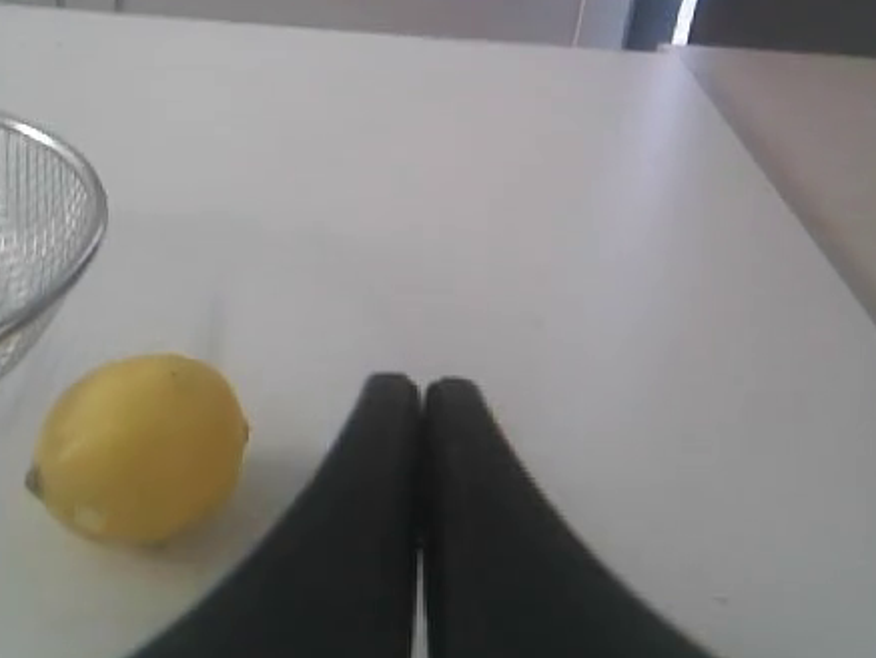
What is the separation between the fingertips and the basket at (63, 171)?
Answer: About 313 mm.
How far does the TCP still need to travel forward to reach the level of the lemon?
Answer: About 145 mm.
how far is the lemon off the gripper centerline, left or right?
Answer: Left 82 mm.
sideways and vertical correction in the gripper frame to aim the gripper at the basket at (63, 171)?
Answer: Left 141 mm, down 58 mm.
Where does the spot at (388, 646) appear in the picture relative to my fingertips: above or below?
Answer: Below.
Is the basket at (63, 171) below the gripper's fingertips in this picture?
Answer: No.
